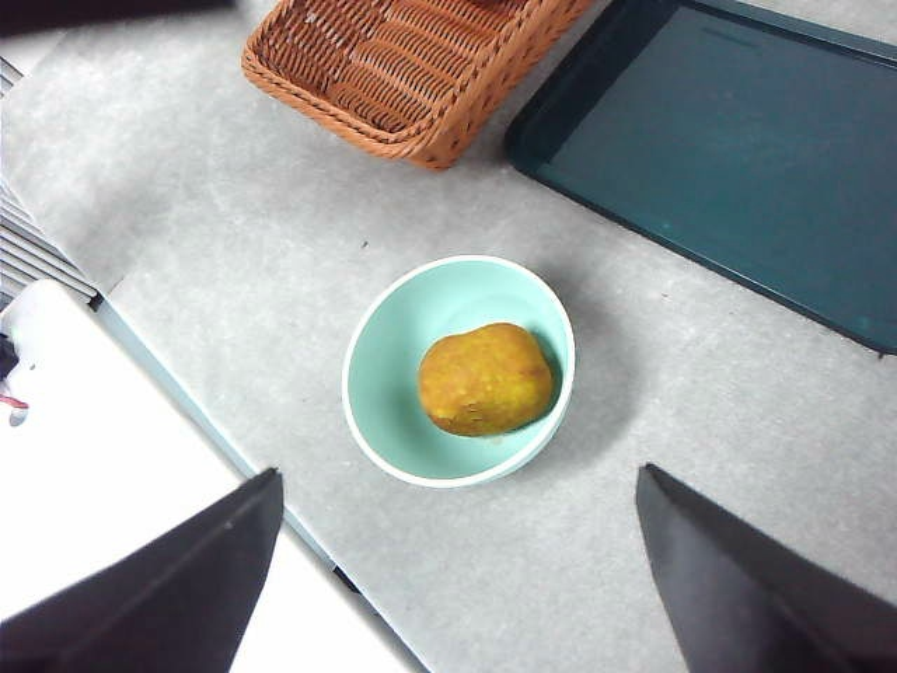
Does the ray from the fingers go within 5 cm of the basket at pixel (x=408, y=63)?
No
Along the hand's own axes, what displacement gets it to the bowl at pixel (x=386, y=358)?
Left: 4.1 cm, down: 6.6 cm, forward: 21.7 cm
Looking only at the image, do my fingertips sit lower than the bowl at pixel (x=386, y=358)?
Yes
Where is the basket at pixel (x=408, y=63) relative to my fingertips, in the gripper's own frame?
Left: 3.7 cm, up: 8.9 cm, forward: 39.8 cm
